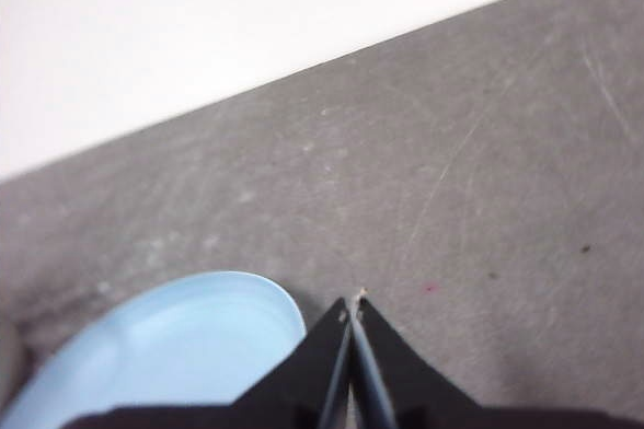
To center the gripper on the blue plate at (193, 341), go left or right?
Left.

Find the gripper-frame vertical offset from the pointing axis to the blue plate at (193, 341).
Down: 12.4 centimeters.

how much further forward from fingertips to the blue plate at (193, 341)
16.0 centimeters.

